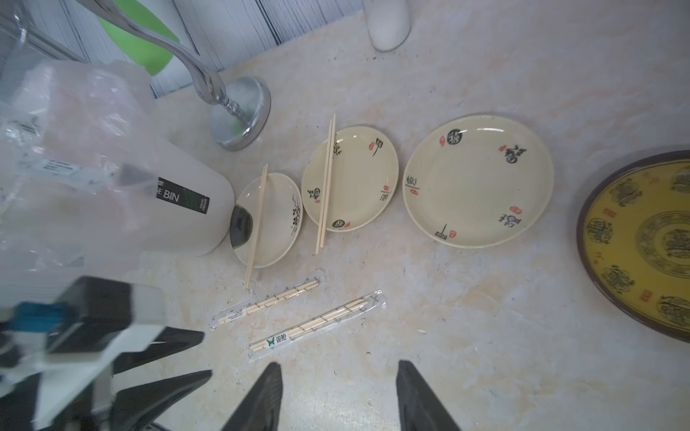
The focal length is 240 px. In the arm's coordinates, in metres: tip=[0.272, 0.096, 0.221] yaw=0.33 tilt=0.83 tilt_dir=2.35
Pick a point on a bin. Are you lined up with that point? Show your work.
Bin: pixel (179, 232)
Where the gripper would land if lowered straight down: (420, 322)
Offset right in the picture: about -0.322 m
Offset up in the picture: about 0.113 m
Picture right, in the arm's axes = (cos(yaw), sin(yaw)) = (cos(0.33), sin(0.33)) = (0.946, 0.324)
Picture up, in the arm's axes = (-sin(yaw), cos(yaw)) = (-0.324, 0.946)
Move = offset right * picture right + offset up * picture up = -0.322 * (0.946, 0.324) + 0.113 * (-0.324, 0.946) = (-0.341, 0.003) m
New position = tip + move = (0.272, 0.096) + (-0.341, 0.003) = (-0.069, 0.099) m
Length of the move = sqrt((-0.341)^2 + 0.003^2) = 0.341 m
Lined up (within 0.02 m)? 0.341 >= 0.02, so no
